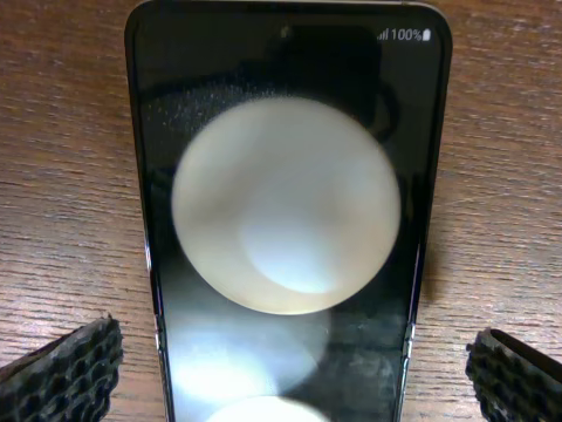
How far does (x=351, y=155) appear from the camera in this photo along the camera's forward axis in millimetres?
91

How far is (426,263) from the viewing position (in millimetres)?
103

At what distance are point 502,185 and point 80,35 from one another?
11.2cm

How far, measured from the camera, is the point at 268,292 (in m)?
0.102

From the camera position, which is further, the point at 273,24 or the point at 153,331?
the point at 153,331

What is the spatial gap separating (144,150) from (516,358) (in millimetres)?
98

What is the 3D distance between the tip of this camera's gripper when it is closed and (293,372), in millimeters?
21

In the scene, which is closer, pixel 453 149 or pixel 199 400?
pixel 453 149

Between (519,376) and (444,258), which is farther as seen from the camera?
(444,258)

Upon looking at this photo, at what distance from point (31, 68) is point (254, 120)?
5.8 cm

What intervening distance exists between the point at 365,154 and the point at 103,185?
7.0 cm

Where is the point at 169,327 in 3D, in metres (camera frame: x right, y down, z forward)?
(-0.032, 0.033, 0.111)

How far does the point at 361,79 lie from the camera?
0.284 ft

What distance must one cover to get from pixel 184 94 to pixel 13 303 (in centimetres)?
8.3

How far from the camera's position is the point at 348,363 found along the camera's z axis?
0.110 meters

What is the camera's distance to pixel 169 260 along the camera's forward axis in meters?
0.104

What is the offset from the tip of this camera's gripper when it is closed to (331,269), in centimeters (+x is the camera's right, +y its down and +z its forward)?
(0.9, -1.9, 0.4)

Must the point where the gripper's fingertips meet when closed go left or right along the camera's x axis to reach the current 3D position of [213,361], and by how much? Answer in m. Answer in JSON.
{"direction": "left", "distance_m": 0.024}

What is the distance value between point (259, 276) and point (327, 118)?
44mm

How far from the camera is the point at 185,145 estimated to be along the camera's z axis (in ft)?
0.308

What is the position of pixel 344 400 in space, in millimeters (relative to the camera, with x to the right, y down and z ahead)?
(20, 58, 114)

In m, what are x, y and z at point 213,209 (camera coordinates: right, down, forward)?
(-0.017, 0.000, 0.097)

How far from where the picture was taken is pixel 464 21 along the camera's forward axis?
85 millimetres

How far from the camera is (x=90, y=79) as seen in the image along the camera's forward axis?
0.097 metres

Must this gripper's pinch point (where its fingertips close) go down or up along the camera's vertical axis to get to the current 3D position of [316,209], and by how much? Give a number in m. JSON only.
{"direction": "up", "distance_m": 0.034}
